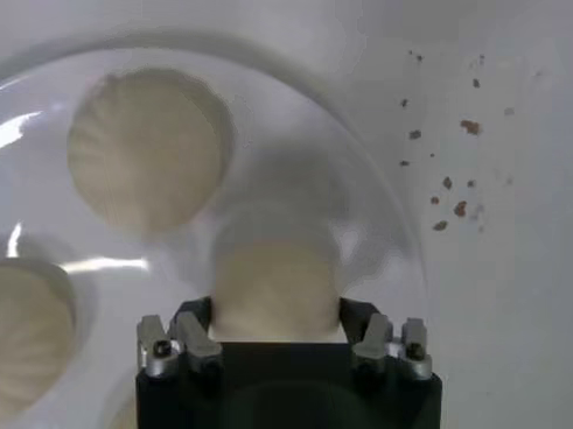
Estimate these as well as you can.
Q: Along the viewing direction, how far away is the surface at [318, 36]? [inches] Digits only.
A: 9.8
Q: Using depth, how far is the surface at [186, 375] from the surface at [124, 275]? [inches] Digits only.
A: 4.1
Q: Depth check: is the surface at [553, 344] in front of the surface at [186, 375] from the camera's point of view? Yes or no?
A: No.
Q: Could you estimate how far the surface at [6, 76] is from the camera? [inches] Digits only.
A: 8.3
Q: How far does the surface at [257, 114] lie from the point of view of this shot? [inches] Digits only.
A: 8.8
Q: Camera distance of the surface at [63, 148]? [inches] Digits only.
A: 8.2
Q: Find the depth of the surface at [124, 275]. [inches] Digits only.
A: 8.9
